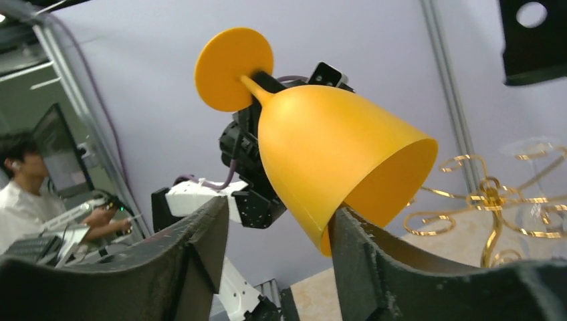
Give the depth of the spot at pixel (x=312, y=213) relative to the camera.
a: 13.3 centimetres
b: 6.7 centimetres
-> a
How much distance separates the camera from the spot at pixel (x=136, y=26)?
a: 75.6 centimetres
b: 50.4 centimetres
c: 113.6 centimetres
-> a
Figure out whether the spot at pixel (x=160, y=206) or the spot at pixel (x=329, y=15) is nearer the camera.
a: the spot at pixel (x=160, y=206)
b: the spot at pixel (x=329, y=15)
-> a
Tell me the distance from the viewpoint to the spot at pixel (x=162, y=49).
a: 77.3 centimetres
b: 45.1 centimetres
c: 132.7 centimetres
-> a
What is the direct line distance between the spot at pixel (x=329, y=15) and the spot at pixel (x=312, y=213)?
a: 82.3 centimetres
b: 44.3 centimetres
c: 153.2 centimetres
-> a
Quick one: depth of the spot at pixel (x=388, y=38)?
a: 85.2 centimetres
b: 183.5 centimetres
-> a
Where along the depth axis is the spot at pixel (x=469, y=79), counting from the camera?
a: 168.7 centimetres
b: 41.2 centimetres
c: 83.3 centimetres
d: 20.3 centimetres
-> c
